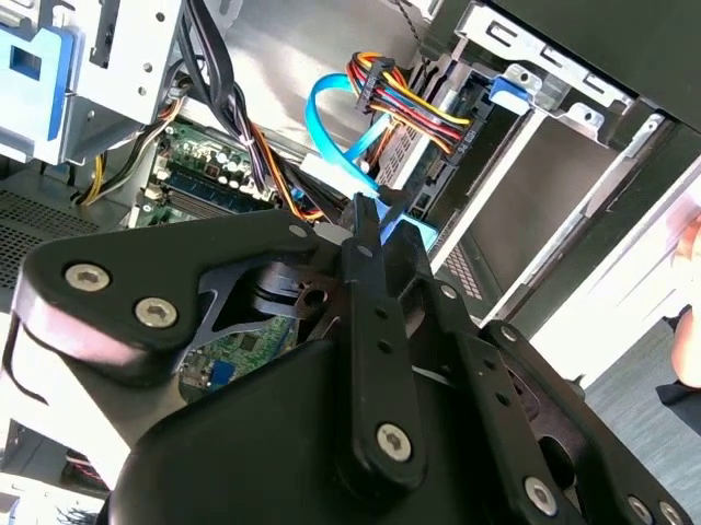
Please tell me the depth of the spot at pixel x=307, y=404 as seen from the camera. 72 mm
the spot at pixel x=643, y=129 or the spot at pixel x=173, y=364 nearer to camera The spot at pixel x=173, y=364
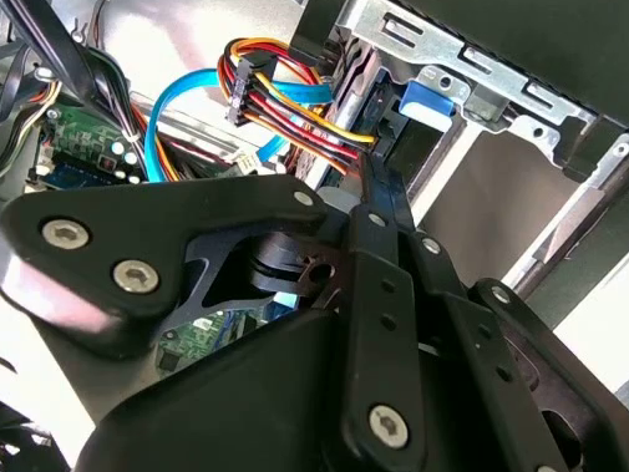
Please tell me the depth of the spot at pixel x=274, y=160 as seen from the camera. 271 mm
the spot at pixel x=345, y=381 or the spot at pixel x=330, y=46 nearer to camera The spot at pixel x=345, y=381
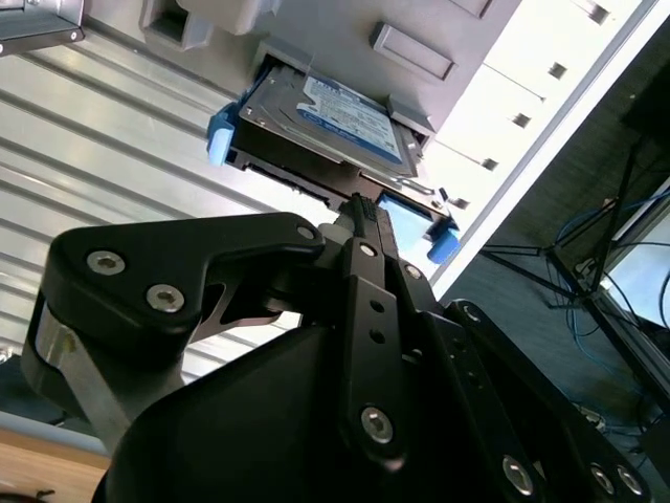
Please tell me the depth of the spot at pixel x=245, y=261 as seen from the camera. 96 mm
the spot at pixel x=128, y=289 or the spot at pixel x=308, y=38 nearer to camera The spot at pixel x=128, y=289
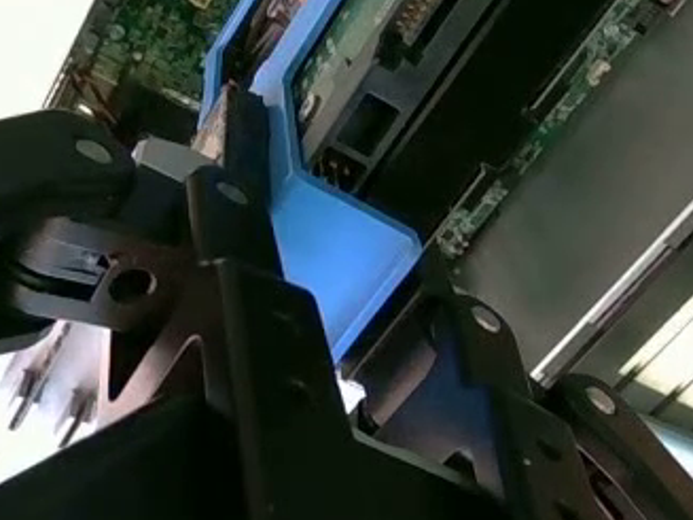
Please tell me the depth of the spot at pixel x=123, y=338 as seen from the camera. 107 mm
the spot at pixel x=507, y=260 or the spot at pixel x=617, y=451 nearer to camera The spot at pixel x=617, y=451
